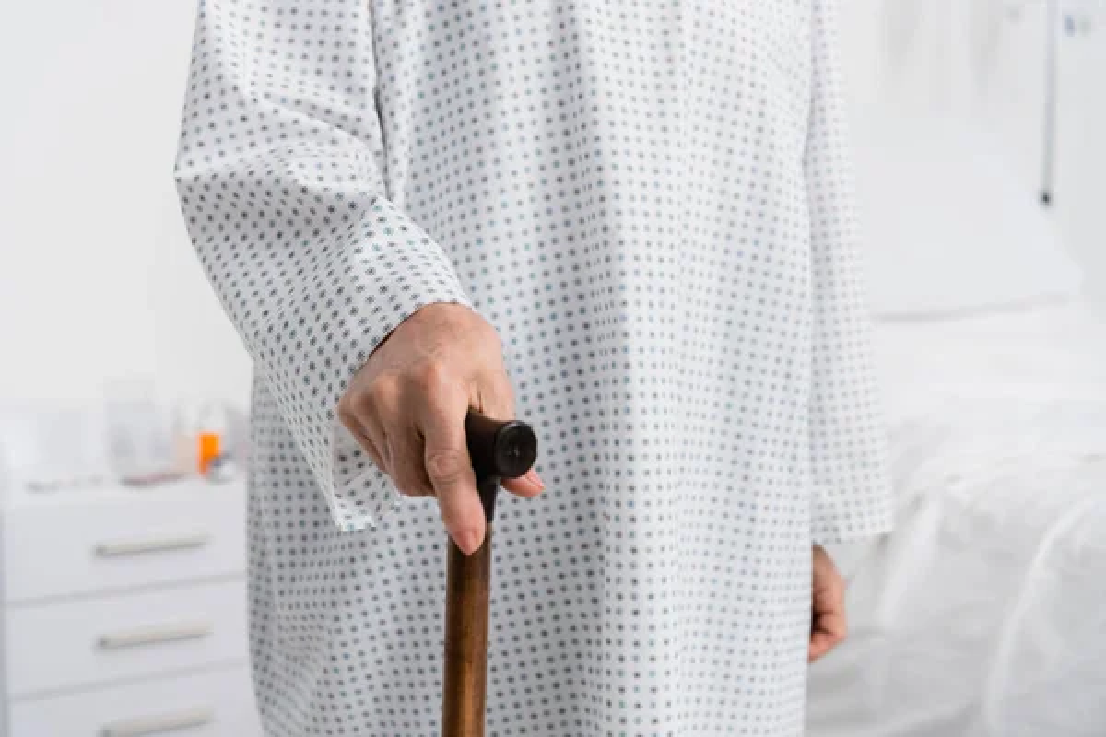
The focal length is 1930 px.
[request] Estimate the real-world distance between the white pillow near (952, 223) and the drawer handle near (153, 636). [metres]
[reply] Estimated: 1.590 m.
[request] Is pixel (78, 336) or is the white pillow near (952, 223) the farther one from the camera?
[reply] the white pillow near (952, 223)
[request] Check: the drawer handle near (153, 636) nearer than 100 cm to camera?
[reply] no
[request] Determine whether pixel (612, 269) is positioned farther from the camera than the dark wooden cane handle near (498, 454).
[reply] yes
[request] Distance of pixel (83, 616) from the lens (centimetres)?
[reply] Close to 253.6 cm.
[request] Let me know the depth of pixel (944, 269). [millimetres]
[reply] The camera is 3310 mm from pixel (944, 269).
